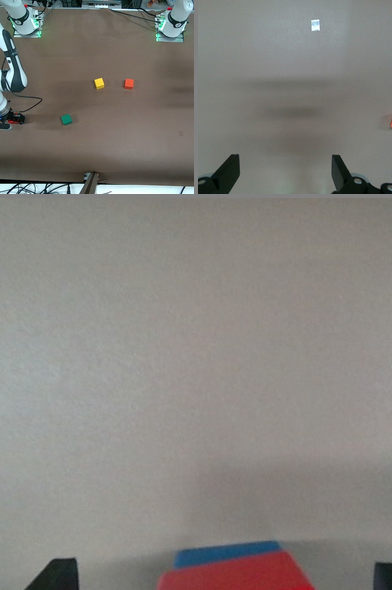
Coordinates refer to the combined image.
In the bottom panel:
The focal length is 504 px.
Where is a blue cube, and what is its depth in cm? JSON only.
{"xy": [228, 554], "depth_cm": 22.3}
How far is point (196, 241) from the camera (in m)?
0.246
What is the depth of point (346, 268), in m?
0.253
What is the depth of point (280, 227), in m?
0.251
